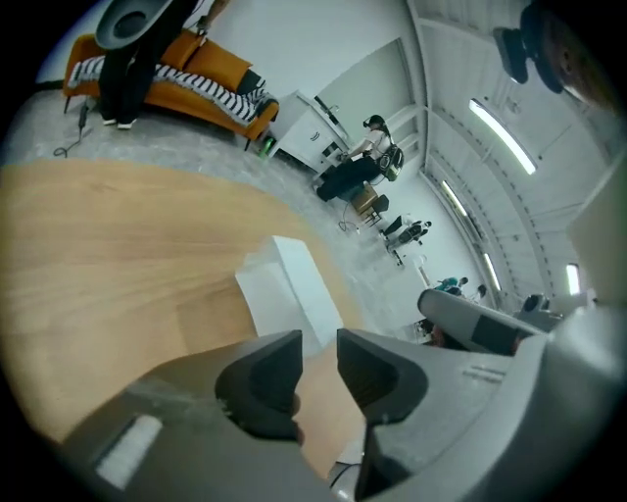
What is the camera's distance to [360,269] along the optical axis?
1.752m

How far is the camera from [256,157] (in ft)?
4.161

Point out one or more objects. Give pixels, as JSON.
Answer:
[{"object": "box", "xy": [294, 290]}]

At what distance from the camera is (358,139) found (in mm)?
2459

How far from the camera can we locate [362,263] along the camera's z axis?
6.396 ft

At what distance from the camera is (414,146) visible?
10.272 ft

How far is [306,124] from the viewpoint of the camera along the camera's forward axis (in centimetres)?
130.3

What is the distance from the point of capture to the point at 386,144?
138.1 centimetres

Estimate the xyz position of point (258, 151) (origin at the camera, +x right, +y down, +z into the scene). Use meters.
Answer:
(-0.662, -1.149, 1.365)

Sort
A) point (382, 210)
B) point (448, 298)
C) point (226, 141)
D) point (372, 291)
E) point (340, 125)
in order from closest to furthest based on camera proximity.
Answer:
point (448, 298), point (226, 141), point (372, 291), point (340, 125), point (382, 210)

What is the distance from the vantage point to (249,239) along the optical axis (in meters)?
0.217

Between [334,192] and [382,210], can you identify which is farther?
[382,210]

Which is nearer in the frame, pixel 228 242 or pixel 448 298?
pixel 448 298

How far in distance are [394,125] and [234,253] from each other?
3.697m

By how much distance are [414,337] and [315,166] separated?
3.344 metres

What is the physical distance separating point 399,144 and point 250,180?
12.708 ft

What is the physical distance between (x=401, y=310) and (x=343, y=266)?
1213mm

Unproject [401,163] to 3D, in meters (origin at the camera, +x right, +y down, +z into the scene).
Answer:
(0.953, -1.072, 1.419)
